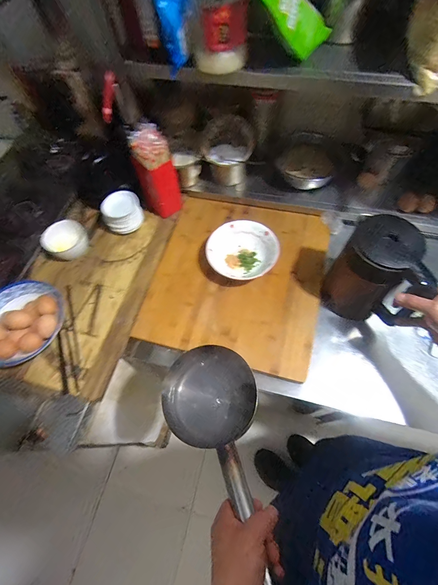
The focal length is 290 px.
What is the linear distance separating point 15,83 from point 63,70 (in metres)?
0.33

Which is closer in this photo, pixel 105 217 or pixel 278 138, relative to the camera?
pixel 105 217

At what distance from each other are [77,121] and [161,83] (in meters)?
0.52

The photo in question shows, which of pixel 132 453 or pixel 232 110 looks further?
pixel 132 453

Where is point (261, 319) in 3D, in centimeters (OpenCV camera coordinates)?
(10.5, 6.6, 70.4)

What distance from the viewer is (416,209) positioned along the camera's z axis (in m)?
0.84

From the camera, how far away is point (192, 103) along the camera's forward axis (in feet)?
2.56

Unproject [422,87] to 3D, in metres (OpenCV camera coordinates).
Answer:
(0.377, -0.380, 0.531)

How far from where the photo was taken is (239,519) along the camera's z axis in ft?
1.25

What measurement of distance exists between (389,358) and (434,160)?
639 millimetres

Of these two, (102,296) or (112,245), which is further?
(112,245)

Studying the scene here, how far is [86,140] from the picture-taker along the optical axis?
0.94m

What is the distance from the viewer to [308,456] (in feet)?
4.07

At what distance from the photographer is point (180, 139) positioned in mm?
841

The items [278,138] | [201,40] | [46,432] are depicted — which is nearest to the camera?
[201,40]

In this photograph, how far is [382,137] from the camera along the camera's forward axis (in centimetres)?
77.4

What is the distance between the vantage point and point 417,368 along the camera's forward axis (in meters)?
0.67

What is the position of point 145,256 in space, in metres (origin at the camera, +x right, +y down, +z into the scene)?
(-0.198, -0.096, 0.774)

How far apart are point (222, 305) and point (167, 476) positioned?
35.90 inches

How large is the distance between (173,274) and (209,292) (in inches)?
4.23

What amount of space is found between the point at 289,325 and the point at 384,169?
1.778ft

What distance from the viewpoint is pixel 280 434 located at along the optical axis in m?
1.27

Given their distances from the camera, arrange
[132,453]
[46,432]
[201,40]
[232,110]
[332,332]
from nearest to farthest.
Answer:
[201,40] → [46,432] → [332,332] → [232,110] → [132,453]
